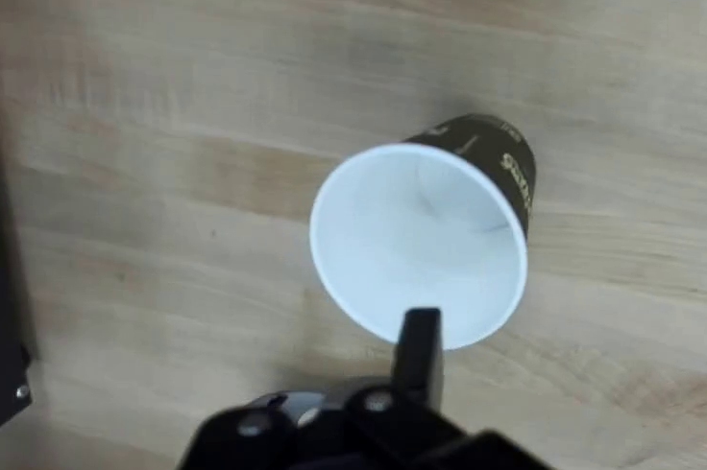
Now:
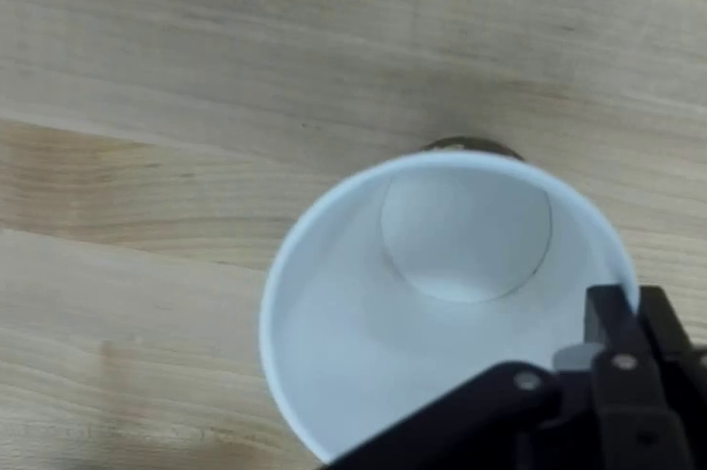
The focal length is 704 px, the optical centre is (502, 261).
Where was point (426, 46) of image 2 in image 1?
[517, 97]
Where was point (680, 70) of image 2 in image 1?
[697, 113]
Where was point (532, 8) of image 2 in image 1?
[590, 71]
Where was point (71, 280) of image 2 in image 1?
[286, 246]
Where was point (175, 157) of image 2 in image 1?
hidden
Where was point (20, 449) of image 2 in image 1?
[251, 355]
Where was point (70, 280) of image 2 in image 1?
[285, 246]
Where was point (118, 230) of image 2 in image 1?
hidden
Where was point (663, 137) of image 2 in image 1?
[685, 160]
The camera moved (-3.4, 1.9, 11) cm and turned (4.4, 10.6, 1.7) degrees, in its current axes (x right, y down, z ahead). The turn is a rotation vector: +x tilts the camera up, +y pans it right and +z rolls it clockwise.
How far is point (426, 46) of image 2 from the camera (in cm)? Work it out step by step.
Match in image 1: (517, 97)
Lens distortion: small
With the camera's turn undone = (517, 97) rotated by (-4.4, -10.6, -1.7) degrees = (382, 153)
Shift in y = 153 - 46 = 107 px
Pixels from centre = 153 - 261 = -108 px
Depth = (focal length * move down - pixels from centre * move ahead) / shift = (704 * 1.9 - (-108) * 11) / 107 = (1337.6 - (-1188)) / 107 = 2525.6 / 107 = 23.6 cm
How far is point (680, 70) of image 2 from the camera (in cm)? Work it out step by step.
Match in image 1: (697, 113)
Lens distortion: small
With the camera's turn undone = (697, 113) rotated by (-4.4, -10.6, -1.7) degrees = (557, 169)
Shift in x = 557 - 680 = -123 px
Pixels from centre = 557 - 502 = 55 px
Depth = (focal length * move right - pixels from centre * move ahead) / shift = (704 * (-3.4) - 55 * 11) / (-123) = (-2393.6 - 605) / (-123) = -2998.6 / (-123) = 24.4 cm
